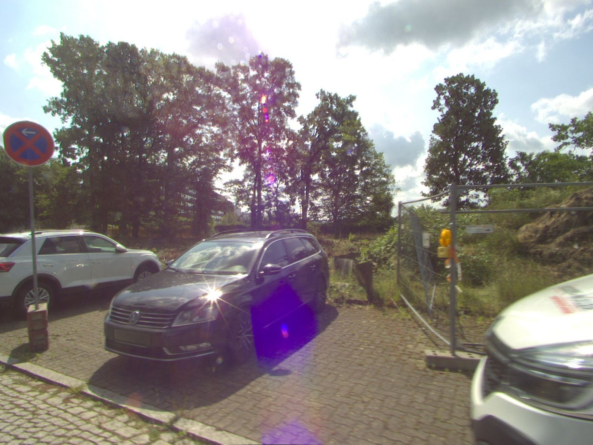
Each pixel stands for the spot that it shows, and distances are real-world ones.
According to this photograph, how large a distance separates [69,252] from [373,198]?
44106mm

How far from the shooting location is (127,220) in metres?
50.2

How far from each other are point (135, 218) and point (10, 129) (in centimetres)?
5092

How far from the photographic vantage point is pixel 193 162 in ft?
165

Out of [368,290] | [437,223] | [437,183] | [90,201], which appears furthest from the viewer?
[90,201]

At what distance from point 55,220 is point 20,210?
18.1m

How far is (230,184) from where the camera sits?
52.9 m

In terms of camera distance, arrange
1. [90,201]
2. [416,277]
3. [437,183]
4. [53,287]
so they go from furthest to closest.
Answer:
[90,201] → [437,183] → [416,277] → [53,287]

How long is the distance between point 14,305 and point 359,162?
42.9 metres

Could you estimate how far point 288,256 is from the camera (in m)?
5.73

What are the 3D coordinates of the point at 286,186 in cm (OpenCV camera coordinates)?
(-142, -485, 5098)

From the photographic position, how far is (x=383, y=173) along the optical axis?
48373 mm

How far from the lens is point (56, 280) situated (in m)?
6.61

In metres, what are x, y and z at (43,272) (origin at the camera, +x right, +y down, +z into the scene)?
(-4.70, 0.90, 6.48)

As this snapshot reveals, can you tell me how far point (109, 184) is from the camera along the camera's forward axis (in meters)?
54.3

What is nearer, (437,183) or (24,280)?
(24,280)

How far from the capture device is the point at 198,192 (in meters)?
48.0

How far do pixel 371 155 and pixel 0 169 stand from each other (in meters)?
61.4

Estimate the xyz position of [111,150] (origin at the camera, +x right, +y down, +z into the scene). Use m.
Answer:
(-24.69, -9.35, 47.36)

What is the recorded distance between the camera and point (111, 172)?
150ft

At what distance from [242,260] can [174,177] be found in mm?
54176

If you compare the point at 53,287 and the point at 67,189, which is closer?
the point at 53,287
